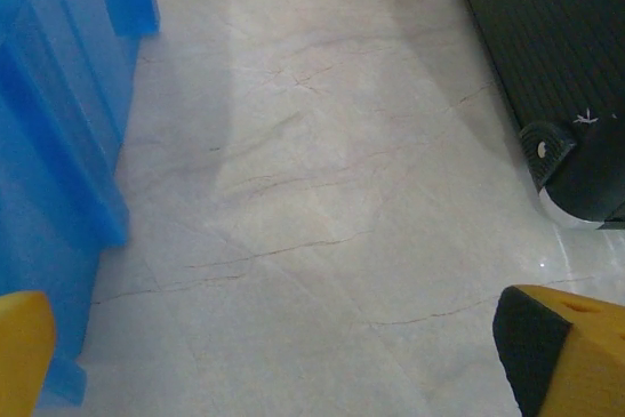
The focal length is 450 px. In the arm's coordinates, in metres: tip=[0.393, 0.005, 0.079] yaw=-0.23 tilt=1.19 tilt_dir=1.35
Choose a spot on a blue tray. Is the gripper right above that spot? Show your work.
Blue tray: at (23, 46)
Spot straight below the gripper: (280, 394)
Error right in the image: about -0.059 m
Error up in the image: about 0.054 m
Image right, in the arm's axes = (cos(yaw), sin(yaw)) = (cos(-0.23), sin(-0.23)) = (0.974, -0.228)
Image up, in the arm's axes = (-sin(yaw), cos(yaw)) = (0.228, 0.974)
Move = error right * image right + error up * image up = -0.059 * (0.974, -0.228) + 0.054 * (0.228, 0.974) = (-0.045, 0.066) m
New position = tip + move = (0.393, 0.005) + (-0.045, 0.066) = (0.348, 0.071) m
Distance to move = sqrt((-0.045)^2 + 0.066^2) = 0.080 m
Lined up (within 0.02 m)? 0.080 >= 0.02, so no
